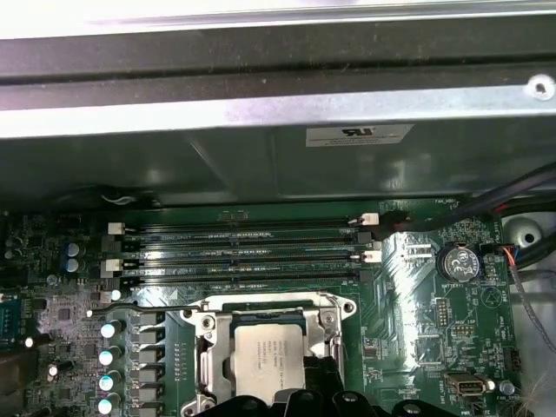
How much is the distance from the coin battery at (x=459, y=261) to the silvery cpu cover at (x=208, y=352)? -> 6.0 in
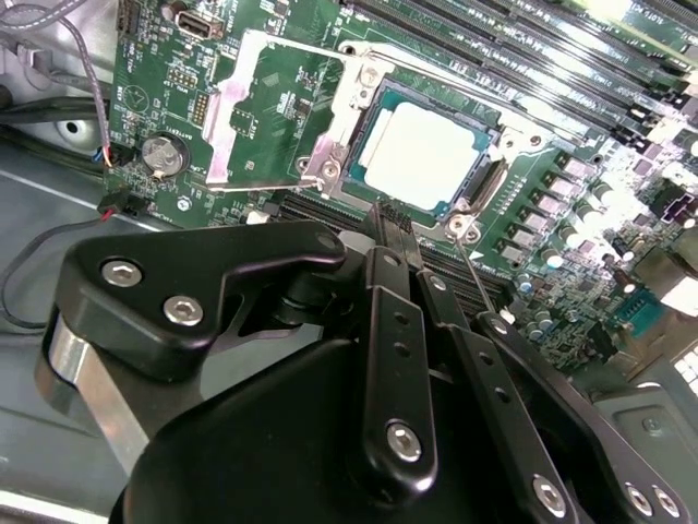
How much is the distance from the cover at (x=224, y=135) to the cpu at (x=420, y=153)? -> 3.5 in
